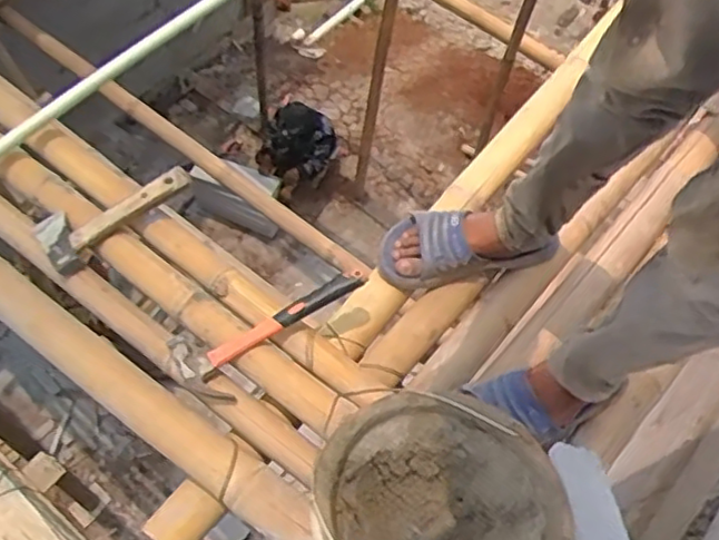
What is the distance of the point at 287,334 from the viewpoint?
0.979 metres

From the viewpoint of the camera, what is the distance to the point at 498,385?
0.960 metres

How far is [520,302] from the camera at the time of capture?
1.131 meters

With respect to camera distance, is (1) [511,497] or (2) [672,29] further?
(1) [511,497]

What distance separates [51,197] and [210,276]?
26.9 cm

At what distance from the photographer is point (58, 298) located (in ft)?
3.244

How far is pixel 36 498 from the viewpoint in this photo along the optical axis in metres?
1.003

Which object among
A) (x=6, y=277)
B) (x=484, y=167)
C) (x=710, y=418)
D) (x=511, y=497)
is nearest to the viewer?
(x=511, y=497)

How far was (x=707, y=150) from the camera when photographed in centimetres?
130.2

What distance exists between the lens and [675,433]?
160.4 centimetres

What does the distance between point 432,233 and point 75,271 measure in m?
0.524

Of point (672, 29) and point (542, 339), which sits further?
point (542, 339)

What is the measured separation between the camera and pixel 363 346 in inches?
42.44

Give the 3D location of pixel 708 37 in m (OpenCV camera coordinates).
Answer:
(0.303, -0.202, 0.642)

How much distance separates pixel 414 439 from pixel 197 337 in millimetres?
352

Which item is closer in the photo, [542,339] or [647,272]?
[647,272]

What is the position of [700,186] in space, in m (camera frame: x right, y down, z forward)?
(0.287, -0.070, 0.618)

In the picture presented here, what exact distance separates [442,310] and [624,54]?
1.662 ft

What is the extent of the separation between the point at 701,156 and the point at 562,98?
263mm

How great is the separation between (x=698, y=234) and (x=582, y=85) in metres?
0.317

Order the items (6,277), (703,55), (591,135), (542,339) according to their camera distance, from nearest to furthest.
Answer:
(703,55) < (591,135) < (6,277) < (542,339)

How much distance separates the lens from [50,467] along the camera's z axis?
107.5 cm

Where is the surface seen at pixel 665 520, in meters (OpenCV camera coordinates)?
(0.518, 0.425, 1.228)
